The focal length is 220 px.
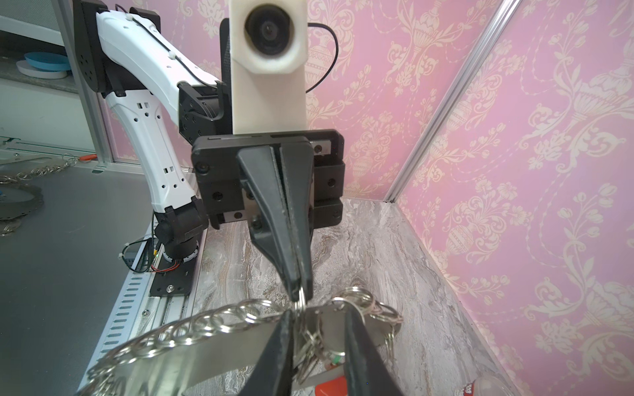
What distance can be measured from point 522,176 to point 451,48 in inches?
16.16

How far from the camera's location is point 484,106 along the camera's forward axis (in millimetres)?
686

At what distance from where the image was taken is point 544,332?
505mm

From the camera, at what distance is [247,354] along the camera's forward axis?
0.100m

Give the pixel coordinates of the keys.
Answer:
(320, 329)

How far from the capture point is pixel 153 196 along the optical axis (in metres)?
0.408

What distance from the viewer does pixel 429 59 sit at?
0.692 meters

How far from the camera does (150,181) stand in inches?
15.74

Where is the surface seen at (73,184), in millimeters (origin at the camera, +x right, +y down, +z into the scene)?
(-615, -19, 557)

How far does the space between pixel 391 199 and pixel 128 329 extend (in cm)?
93.3

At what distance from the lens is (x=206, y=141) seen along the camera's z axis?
13.8 centimetres

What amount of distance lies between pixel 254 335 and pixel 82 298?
513mm

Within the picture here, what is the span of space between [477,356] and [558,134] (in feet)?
1.763

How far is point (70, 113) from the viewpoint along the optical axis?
60.7 cm

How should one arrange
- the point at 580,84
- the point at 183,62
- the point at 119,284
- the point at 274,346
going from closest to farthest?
the point at 274,346 < the point at 183,62 < the point at 119,284 < the point at 580,84

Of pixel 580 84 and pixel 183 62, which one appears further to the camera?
pixel 580 84

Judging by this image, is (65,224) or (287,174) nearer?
(287,174)

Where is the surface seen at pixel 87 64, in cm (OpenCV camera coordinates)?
(-32.8, -17.1, 31.4)
